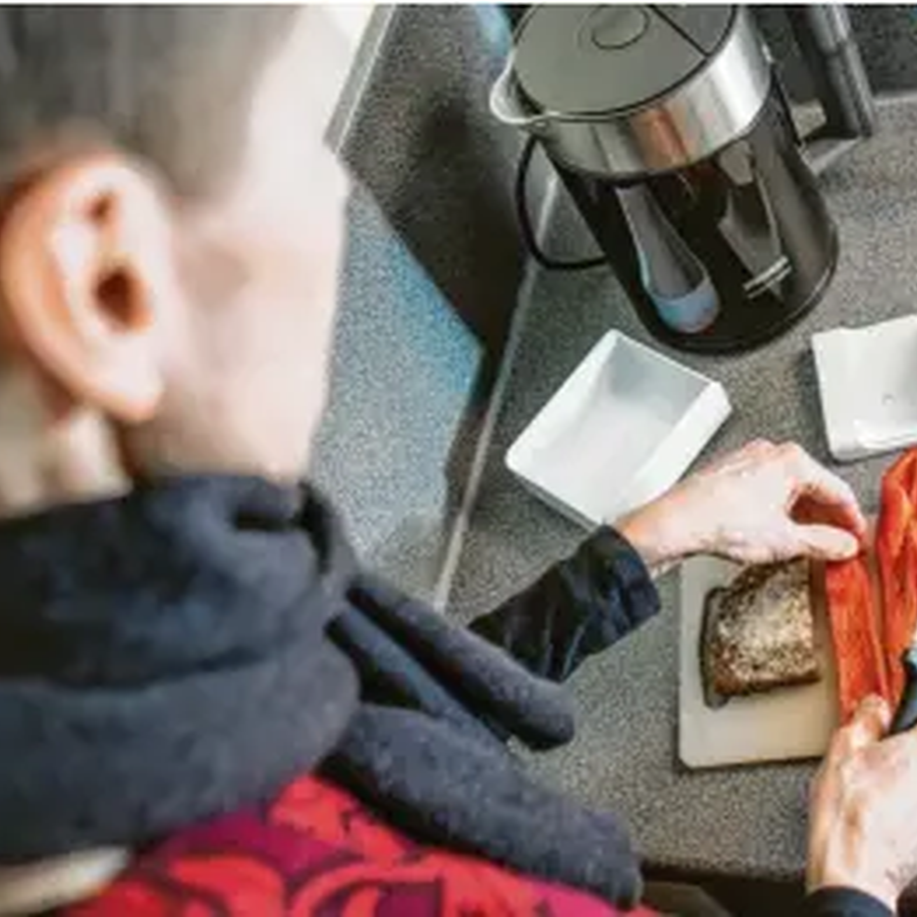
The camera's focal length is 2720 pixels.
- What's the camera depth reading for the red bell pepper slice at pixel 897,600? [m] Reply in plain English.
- Depth: 1.6 m.
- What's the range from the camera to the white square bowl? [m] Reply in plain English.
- It's about 1.7 m away.
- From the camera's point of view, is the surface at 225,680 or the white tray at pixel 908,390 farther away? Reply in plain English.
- It's the white tray at pixel 908,390.
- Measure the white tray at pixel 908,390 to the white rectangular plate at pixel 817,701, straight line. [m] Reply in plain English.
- Somewhere around 0.2 m.
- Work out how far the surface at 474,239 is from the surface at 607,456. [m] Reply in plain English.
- It's about 0.2 m.
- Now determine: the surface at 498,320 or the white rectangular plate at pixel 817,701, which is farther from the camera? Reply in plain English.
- the surface at 498,320
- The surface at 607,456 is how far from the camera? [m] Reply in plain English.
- I'd say 1.7 m.
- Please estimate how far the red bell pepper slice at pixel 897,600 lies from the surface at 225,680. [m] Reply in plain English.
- The distance is about 0.6 m.
